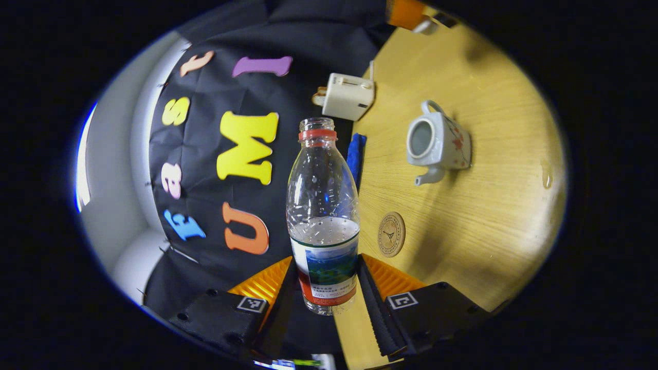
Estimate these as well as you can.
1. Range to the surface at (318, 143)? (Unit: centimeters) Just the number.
11.3
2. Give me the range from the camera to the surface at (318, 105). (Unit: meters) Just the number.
0.601
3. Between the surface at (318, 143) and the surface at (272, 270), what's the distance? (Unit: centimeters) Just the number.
11.6
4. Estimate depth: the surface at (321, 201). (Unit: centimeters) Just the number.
10.6
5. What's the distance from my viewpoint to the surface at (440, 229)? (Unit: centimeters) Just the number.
15.8
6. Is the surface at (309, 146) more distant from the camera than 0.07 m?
yes
